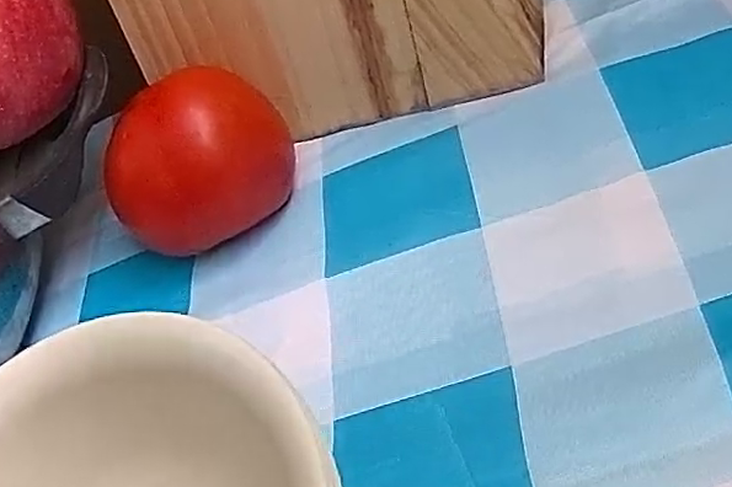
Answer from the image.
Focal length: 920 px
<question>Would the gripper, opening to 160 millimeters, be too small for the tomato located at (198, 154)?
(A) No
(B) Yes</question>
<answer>(A)</answer>
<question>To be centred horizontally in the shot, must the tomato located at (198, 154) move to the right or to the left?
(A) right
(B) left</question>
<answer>(A)</answer>
